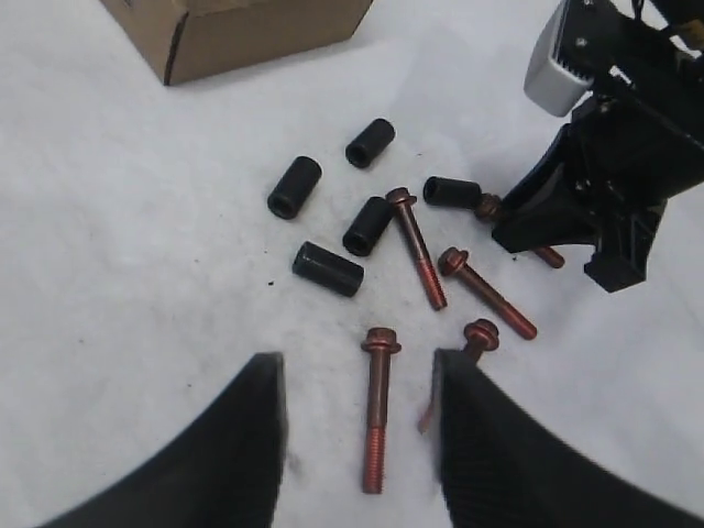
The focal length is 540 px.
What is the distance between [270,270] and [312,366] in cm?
5.3

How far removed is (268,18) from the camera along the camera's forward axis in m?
0.30

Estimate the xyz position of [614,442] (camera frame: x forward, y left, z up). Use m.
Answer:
(0.325, -0.161, -0.119)

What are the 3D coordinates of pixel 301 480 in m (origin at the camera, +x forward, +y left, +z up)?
(0.236, 0.018, -0.103)

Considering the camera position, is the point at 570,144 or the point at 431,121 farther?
the point at 431,121

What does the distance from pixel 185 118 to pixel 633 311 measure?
0.33 metres

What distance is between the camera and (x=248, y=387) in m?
0.10

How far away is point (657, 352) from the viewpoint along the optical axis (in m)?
0.38

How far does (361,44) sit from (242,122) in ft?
0.43

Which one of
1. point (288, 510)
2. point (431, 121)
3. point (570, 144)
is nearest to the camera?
point (288, 510)

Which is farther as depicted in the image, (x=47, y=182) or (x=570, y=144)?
(x=570, y=144)

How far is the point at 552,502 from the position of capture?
0.06 m

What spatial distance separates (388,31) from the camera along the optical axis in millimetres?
411

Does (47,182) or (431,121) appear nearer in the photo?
(47,182)

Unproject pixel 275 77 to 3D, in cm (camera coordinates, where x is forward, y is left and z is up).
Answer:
(33.8, 4.3, 10.4)

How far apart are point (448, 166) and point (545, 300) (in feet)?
0.36

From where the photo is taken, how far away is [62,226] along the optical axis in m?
0.24

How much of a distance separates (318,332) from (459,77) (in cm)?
25.5

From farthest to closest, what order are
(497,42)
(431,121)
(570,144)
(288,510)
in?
(497,42) → (431,121) → (570,144) → (288,510)

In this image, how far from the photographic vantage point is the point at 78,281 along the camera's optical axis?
23.2 centimetres

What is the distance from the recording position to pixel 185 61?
0.29 meters

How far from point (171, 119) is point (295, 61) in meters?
0.10

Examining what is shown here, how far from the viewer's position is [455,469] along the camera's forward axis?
0.325 ft
